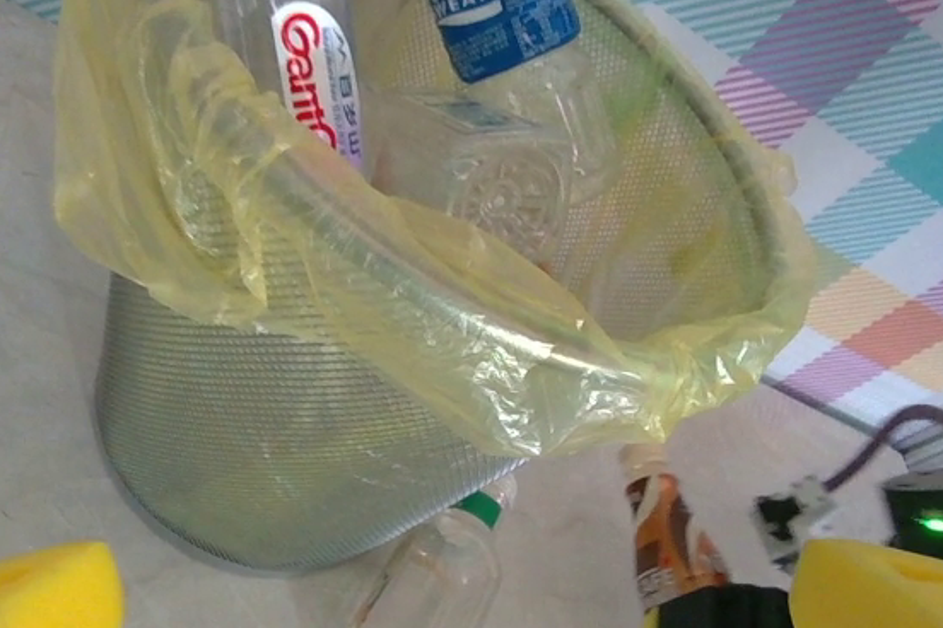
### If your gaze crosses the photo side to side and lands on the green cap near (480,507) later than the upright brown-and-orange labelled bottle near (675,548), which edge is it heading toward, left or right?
left

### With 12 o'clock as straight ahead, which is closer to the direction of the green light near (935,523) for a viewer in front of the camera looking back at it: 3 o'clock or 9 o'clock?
9 o'clock

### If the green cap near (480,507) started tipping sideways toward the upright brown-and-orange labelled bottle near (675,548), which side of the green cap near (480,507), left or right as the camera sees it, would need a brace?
right

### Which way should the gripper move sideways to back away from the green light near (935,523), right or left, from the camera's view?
left

